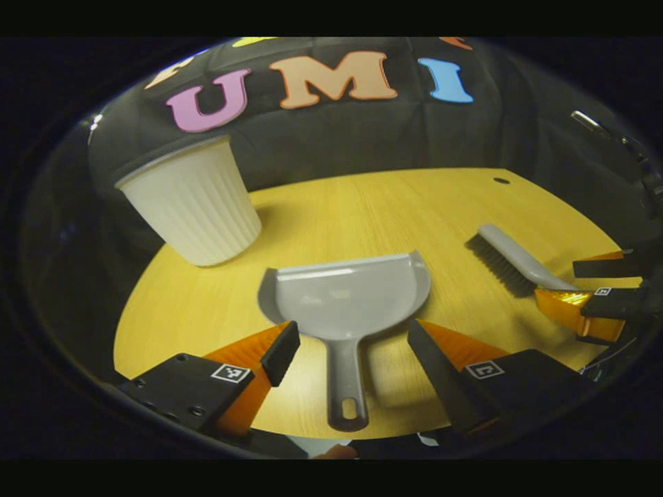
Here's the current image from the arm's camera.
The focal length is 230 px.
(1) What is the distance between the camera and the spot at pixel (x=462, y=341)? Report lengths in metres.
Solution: About 0.091 metres.
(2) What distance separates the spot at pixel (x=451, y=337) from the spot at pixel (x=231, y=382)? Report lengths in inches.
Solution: About 4.3 inches.
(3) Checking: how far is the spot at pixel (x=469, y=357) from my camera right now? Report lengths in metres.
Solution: About 0.075 metres.
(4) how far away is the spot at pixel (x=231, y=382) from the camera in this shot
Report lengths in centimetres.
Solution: About 6.2 centimetres.
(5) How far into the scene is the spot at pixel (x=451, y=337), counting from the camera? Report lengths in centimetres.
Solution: About 9.7 centimetres.
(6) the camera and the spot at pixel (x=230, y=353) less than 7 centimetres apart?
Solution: No.
